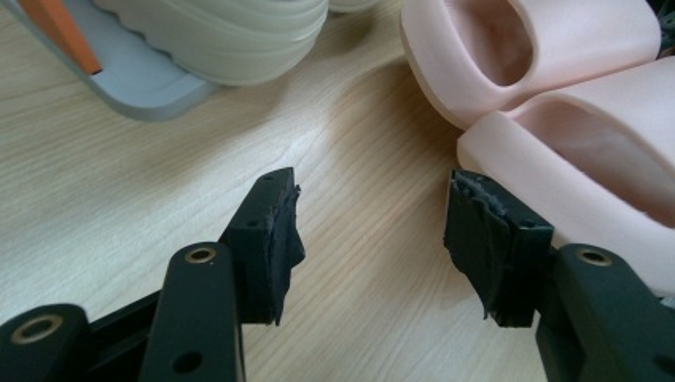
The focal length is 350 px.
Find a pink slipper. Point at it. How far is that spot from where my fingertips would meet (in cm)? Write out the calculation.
Where the fingertips would meet: at (367, 214), depth ≈ 11.4 cm
Pink slipper: at (495, 51), depth ≈ 22.6 cm
Forward = object depth - fingertip depth = 22.6 - 11.4 = 11.2 cm
Right of the fingertips ≈ 9.4 cm
Down from the fingertips ≈ -9.9 cm
Total distance = sqrt(forward^2 + right^2 + down^2) = sqrt(11.2^2 + 9.4^2 + (-9.9)^2) = 17.7 cm
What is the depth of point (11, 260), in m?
0.134
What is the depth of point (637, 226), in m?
0.132
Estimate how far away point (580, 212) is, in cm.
13.7
